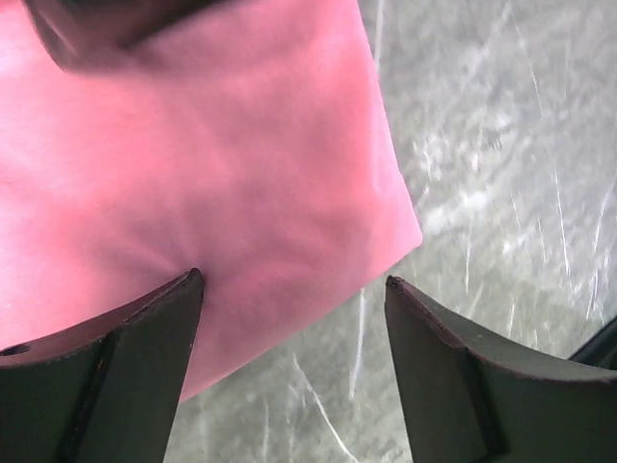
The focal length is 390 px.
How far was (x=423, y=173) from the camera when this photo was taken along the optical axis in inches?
7.91

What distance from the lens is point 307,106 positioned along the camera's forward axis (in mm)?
161

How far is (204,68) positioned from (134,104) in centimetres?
2.8

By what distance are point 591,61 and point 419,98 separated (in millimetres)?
147

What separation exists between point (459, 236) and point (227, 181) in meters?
0.139

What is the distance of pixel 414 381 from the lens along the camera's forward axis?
10.7cm

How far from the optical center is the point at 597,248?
0.298m

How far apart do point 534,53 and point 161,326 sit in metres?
0.242

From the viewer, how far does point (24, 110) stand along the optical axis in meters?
0.120

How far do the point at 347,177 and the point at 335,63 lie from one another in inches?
1.88

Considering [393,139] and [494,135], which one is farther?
[494,135]

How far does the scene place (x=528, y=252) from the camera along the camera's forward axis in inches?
10.12

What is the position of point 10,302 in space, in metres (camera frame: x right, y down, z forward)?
(-0.098, 0.023, 0.126)

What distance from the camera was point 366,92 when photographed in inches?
6.77

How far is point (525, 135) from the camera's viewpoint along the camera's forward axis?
233 mm

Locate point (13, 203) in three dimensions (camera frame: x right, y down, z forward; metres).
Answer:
(-0.094, -0.009, 0.123)

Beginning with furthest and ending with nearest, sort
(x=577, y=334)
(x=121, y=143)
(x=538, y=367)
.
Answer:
(x=577, y=334) → (x=121, y=143) → (x=538, y=367)

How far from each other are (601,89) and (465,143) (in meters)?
0.131

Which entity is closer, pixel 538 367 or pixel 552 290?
pixel 538 367

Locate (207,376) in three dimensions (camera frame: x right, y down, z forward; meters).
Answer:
(-0.043, 0.061, 0.164)

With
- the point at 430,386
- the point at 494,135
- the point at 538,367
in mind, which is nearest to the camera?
the point at 538,367

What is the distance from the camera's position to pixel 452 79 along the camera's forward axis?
0.198 m

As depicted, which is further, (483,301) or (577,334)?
(577,334)
